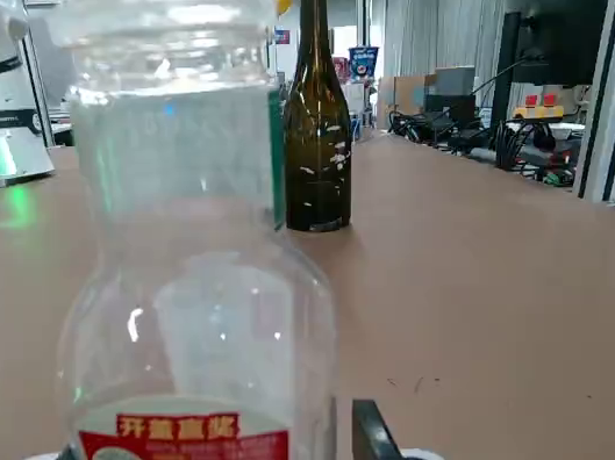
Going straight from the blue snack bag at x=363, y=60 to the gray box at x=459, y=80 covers 33.8 cm.
